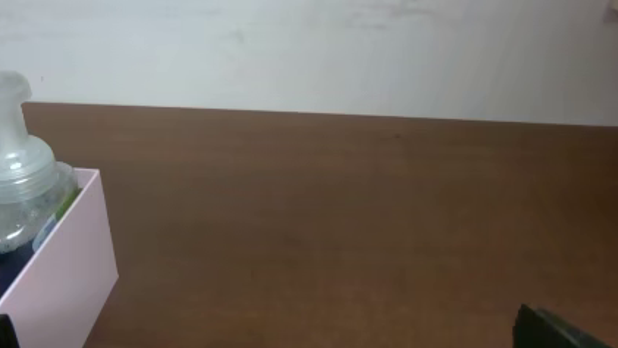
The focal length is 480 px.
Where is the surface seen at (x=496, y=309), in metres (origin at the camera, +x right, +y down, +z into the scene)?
(0.129, 0.094, 0.351)

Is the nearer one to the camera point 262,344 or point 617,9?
point 262,344

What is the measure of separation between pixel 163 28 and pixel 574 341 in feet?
1.879

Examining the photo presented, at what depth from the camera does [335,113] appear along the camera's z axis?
2.081 ft

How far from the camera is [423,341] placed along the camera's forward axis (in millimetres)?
319

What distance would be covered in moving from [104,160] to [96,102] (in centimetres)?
16.8

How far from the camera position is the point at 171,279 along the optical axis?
0.346 meters

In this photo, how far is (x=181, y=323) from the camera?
311 mm

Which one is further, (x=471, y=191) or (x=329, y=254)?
(x=471, y=191)

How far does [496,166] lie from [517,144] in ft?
0.235

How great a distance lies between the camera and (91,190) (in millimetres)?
282

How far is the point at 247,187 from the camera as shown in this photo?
1.526 ft

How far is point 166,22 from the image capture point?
566 millimetres

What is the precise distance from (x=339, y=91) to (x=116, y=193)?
31.2 cm

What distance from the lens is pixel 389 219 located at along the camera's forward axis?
17.17 inches

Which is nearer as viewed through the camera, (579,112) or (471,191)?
(471,191)

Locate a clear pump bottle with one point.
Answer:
(2, 175)

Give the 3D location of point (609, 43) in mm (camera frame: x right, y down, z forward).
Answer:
(348, -153, 599)
